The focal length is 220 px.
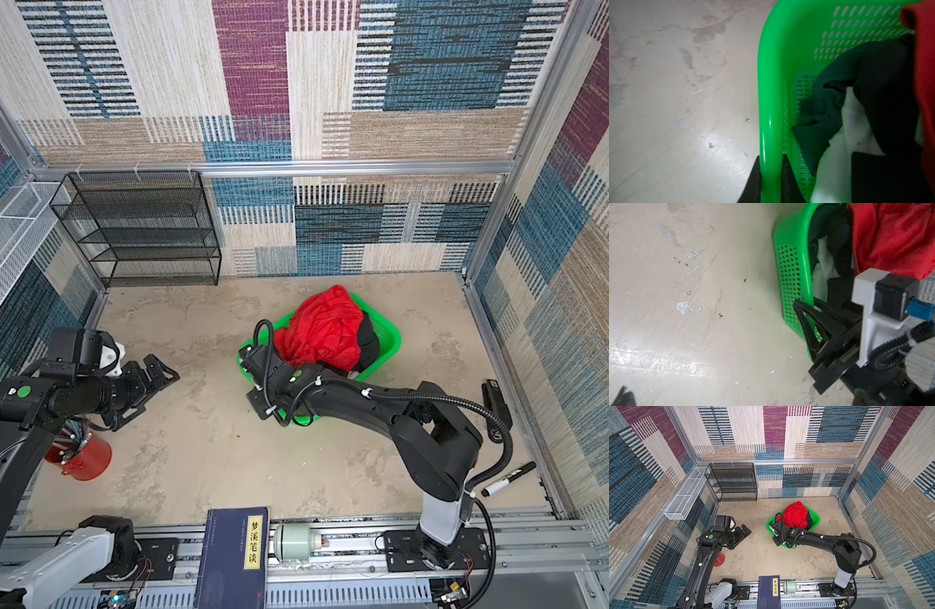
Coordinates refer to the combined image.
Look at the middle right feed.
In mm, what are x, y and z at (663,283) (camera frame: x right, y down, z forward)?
(-143, -25, 270)

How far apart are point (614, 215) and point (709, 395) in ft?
0.92

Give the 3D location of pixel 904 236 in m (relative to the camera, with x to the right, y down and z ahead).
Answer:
(0.199, -0.100, 0.349)

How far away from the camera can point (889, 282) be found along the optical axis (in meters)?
0.22

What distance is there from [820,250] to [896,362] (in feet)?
0.64

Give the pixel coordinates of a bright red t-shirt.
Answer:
(903, 230)

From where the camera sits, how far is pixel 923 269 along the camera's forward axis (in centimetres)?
35.5

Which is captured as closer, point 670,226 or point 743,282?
point 670,226

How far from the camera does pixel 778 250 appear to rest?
351 mm

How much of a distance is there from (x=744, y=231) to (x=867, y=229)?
19.9 cm

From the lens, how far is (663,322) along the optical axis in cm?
28.3

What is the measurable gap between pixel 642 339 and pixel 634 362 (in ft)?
0.10

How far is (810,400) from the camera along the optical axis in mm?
545

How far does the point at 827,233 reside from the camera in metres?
0.37

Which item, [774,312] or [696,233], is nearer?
[696,233]

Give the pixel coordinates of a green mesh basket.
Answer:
[792,276]

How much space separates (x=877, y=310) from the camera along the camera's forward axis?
23.0 cm

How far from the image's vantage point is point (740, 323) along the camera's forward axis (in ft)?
1.20
